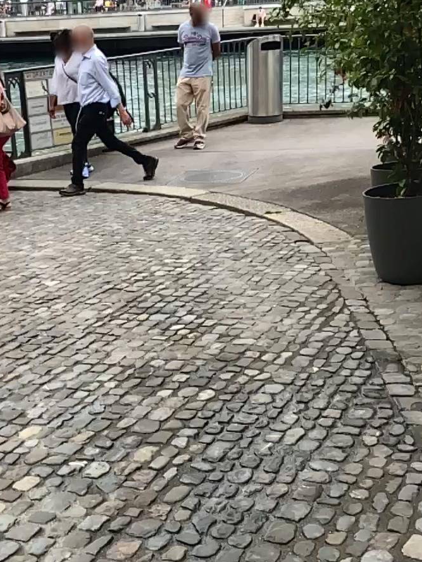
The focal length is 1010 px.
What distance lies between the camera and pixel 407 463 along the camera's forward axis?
3713 mm

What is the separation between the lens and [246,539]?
10.4 feet

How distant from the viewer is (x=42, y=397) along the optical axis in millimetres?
4367

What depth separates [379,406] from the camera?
4.25 metres

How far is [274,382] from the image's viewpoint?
14.8 ft

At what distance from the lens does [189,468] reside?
368 cm
